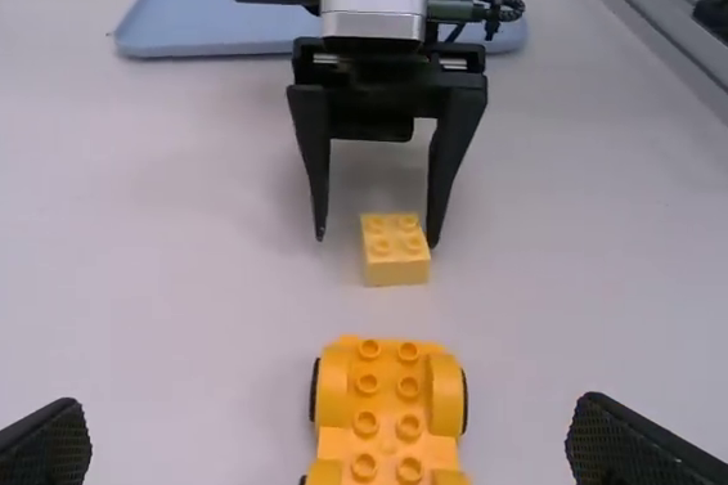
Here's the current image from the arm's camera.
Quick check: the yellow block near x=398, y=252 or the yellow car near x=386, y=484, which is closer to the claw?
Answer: yellow car
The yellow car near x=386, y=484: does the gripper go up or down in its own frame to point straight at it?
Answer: down
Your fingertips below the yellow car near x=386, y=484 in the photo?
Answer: no
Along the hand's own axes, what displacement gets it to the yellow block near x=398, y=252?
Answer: right: 35 mm, down: 45 mm, forward: 158 mm
